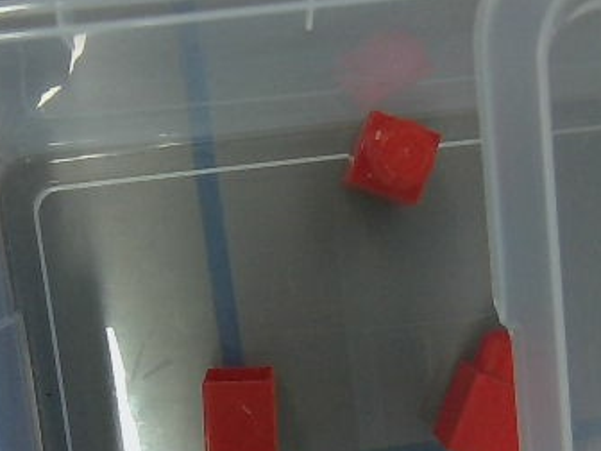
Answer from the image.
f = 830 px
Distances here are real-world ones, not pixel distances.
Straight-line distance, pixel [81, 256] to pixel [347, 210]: 12 cm.
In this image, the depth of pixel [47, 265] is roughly 38 cm.
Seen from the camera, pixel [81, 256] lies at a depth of 38 cm.
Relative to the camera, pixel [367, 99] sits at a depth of 34 cm.
